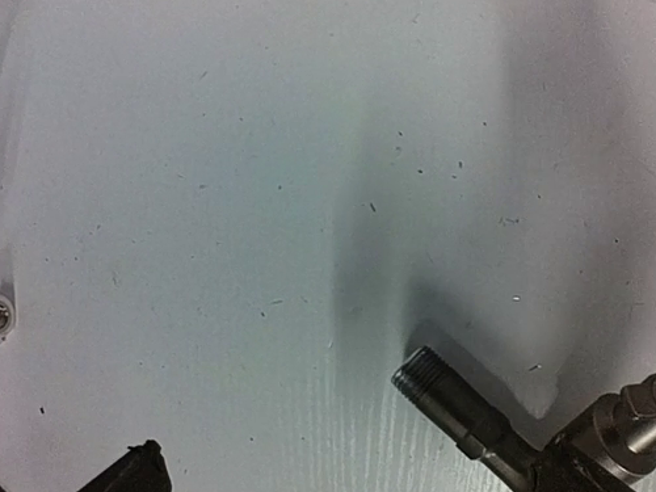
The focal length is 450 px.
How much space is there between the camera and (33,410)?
319 mm

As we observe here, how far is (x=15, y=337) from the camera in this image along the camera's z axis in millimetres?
334

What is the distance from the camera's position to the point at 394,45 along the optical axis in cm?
18.1

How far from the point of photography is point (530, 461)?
0.132 m

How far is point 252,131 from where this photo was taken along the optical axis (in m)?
0.213

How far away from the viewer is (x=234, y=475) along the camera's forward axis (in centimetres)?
21.2

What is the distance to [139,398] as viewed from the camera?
0.809 feet

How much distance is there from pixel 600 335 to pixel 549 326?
20 millimetres

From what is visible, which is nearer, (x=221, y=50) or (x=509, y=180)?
(x=509, y=180)

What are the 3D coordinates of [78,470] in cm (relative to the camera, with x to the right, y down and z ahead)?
(-19.6, 17.3, 28.5)

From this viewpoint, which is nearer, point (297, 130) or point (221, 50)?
point (297, 130)

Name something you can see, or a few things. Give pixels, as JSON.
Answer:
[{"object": "water faucet", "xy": [501, 442]}]

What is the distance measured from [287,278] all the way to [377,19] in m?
0.124

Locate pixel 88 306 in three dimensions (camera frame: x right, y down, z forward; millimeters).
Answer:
(-161, 40, 273)

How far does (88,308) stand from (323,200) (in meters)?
0.188

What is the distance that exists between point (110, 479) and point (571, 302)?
0.495 feet

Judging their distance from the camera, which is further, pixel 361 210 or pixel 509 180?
pixel 361 210

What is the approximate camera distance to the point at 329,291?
0.190 m
